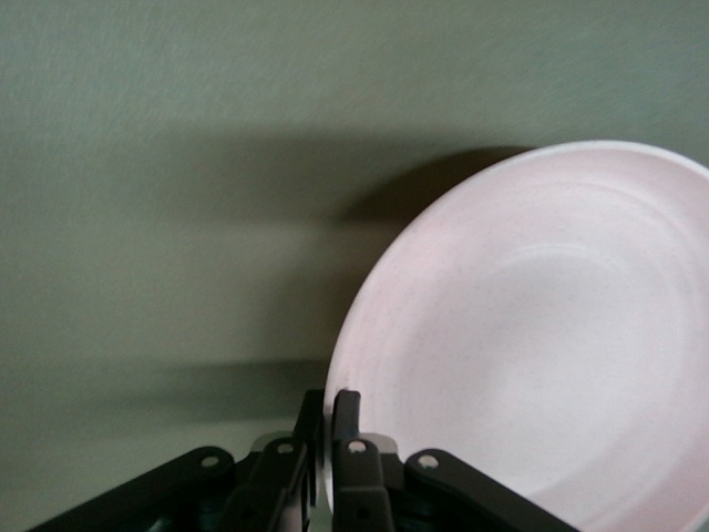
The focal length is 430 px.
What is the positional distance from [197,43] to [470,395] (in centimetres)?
16.5

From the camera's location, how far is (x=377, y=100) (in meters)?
0.14

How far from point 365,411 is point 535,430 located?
0.08 meters

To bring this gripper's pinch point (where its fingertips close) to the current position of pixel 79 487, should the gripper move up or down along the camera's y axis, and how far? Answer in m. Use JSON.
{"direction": "down", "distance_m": 0.025}

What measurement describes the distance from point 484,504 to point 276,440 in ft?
0.19

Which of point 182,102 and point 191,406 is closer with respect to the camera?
point 182,102

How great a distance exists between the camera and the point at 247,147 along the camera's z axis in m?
0.14

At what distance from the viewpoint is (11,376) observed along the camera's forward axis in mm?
154

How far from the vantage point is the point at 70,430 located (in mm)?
164

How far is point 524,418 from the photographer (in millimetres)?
191

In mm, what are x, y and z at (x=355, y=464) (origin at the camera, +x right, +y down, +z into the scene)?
(-1, 50, 111)

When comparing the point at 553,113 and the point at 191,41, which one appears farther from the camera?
the point at 553,113

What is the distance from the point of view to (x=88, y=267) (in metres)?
0.15

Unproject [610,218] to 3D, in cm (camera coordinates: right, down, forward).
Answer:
(9.5, -2.0, 16.0)

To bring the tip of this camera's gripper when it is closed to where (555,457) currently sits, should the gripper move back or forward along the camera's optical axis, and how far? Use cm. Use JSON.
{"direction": "forward", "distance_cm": 3.5}

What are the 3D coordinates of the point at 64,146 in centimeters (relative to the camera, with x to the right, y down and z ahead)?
(-9.2, -3.9, 13.4)

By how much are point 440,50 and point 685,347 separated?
163 mm

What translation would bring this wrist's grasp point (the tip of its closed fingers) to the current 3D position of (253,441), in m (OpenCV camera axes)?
(-0.033, 0.009, 0.014)

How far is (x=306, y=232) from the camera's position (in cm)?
15.5

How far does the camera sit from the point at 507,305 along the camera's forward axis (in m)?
0.17

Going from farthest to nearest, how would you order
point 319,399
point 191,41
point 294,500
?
1. point 319,399
2. point 191,41
3. point 294,500

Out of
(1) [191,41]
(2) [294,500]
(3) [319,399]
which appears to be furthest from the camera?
(3) [319,399]

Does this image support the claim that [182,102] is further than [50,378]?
No

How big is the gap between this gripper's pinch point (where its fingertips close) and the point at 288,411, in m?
0.02

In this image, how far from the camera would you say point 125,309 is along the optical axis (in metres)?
0.15

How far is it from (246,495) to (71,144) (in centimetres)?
11.8

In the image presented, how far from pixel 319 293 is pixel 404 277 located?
3.3 cm
